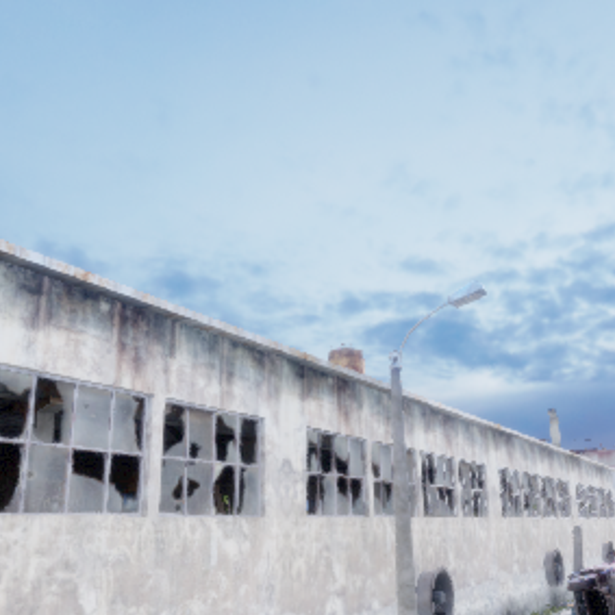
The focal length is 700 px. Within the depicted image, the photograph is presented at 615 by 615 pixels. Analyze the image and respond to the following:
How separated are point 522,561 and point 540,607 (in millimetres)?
3569

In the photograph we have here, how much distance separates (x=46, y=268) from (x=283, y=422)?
8328 millimetres

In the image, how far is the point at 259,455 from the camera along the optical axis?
1921 centimetres

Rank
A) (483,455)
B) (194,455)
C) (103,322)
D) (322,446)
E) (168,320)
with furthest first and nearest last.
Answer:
(194,455)
(483,455)
(322,446)
(168,320)
(103,322)

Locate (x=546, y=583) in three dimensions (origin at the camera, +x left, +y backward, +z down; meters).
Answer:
(-14.22, -38.65, 16.47)

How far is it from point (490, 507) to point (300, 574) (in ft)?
54.5

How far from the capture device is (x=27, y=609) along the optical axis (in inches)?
506

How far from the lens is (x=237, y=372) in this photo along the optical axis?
18.9 meters

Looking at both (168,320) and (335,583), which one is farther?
(335,583)

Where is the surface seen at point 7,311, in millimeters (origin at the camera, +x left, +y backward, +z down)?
(5288, -13799, 165)

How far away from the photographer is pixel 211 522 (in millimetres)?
16971

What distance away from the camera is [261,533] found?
18388 millimetres

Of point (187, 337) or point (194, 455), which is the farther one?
point (194, 455)

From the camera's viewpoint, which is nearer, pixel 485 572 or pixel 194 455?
pixel 485 572

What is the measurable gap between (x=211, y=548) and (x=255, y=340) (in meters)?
5.39

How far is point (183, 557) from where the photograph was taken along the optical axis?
16.0m

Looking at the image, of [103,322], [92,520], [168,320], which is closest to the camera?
[92,520]

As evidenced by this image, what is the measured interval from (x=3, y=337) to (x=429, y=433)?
743 inches

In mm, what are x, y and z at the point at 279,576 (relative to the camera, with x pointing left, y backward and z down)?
(607, -18615, 7265)

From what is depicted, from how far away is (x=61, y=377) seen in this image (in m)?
14.6

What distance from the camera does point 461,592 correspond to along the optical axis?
1113 inches

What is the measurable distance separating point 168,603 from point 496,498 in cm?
2276

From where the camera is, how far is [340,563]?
831 inches
